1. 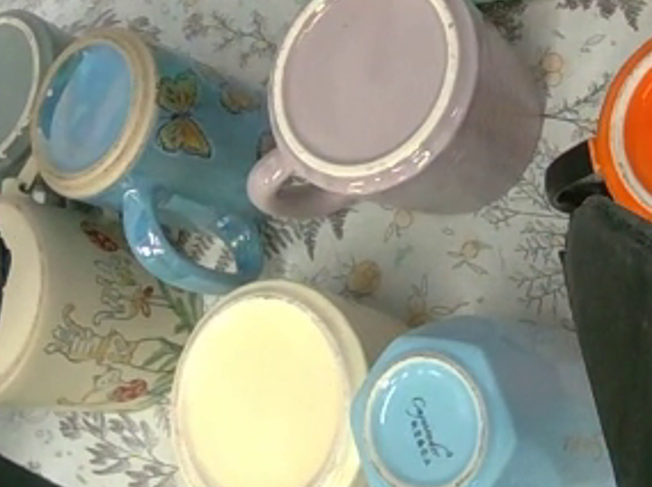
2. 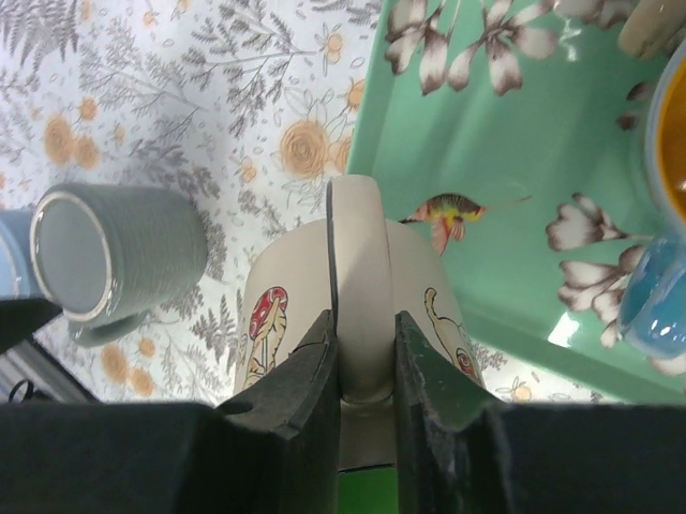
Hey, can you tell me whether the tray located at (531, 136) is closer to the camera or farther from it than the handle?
Farther

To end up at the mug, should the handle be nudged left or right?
Left

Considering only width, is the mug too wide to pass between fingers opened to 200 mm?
No

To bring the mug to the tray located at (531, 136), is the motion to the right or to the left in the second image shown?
Right

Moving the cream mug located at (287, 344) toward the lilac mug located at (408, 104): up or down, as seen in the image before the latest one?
Up

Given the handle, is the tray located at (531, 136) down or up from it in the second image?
Up

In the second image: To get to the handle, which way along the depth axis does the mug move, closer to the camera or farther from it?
Closer

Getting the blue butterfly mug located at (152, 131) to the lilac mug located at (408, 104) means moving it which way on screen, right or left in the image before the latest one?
Right

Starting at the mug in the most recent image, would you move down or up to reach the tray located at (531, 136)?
Up

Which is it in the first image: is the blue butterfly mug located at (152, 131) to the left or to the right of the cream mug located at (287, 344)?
Left

